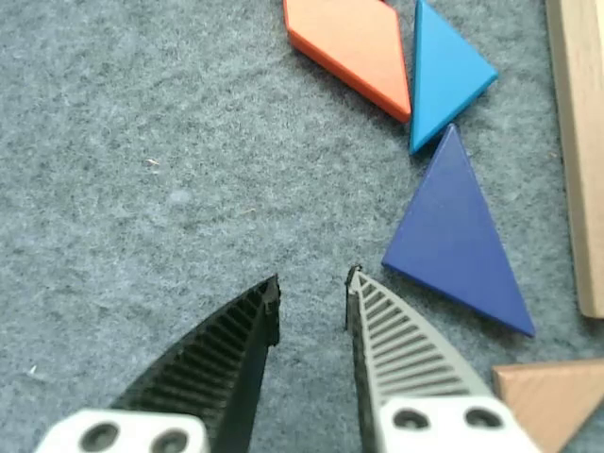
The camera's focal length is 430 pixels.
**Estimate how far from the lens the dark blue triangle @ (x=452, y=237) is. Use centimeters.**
about 12.4 cm

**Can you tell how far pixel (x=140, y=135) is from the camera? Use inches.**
about 5.9 in

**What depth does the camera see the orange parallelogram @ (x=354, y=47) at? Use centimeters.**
about 13.3 cm

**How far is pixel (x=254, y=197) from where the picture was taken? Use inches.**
about 5.6 in

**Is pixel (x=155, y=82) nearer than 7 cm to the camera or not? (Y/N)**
N

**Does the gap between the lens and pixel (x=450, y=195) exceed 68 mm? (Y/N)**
Y

